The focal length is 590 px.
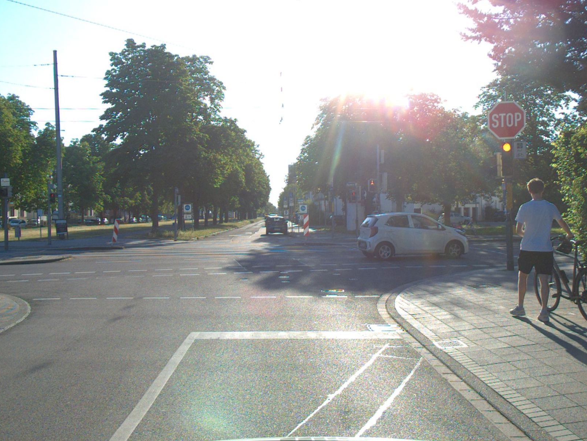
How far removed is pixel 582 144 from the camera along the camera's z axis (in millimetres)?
11660

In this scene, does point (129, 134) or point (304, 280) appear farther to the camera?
point (129, 134)

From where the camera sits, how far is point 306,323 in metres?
8.76

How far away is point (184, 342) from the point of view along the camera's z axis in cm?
734

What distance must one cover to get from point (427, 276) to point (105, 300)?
776 cm

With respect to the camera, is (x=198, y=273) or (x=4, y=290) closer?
(x=4, y=290)

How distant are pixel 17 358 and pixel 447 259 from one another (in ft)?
47.6

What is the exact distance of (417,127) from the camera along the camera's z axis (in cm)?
3687

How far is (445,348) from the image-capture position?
23.2ft

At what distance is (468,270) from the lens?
15607 mm

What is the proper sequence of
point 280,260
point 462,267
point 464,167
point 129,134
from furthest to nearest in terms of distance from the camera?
1. point 129,134
2. point 464,167
3. point 280,260
4. point 462,267

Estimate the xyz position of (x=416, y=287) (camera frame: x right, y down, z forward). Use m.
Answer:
(2.58, 1.35, 12.45)

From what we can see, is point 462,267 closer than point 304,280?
No

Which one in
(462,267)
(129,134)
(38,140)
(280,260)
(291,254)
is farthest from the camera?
(38,140)

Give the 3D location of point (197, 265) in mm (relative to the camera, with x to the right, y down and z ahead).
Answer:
(-2860, 1288, 17663)

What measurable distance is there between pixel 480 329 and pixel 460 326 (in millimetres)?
401

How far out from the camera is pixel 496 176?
127 ft

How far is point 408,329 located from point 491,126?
8115 millimetres

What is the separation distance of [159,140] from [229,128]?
487 inches

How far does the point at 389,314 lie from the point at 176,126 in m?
35.3

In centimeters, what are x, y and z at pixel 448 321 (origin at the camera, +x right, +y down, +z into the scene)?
(224, 139, 858)

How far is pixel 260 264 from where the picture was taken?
1780 centimetres

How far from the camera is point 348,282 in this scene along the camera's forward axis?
536 inches
